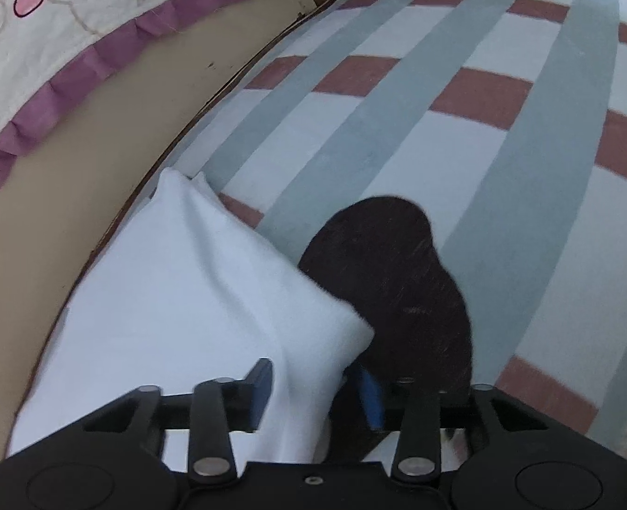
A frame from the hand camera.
Tell me which of the spot at pixel (x=469, y=181) and the tan board located at (x=39, y=188) is more distant from the lens. the tan board located at (x=39, y=188)
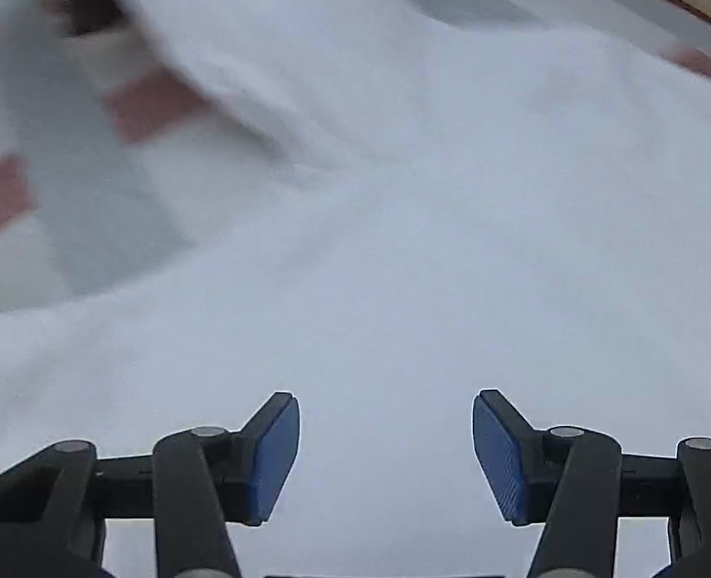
Tell me which of the white sweatshirt located at (x=474, y=222) and the spot at pixel (x=80, y=22) is more distant from the lens. the spot at pixel (x=80, y=22)
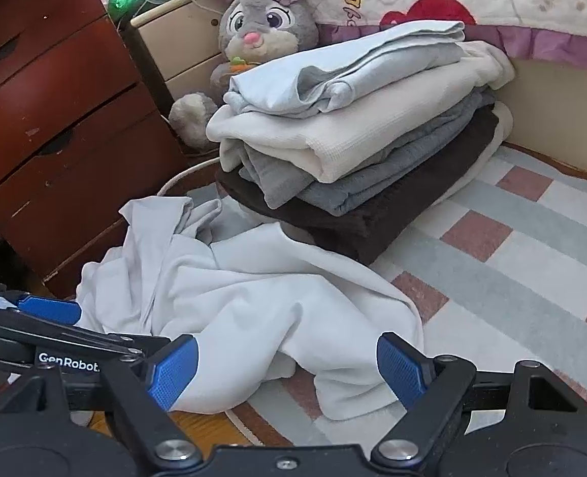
Tell me which of the spot at pixel (x=338, y=75) and the plush rabbit located at (x=261, y=35) is more distant from the lens. the plush rabbit located at (x=261, y=35)
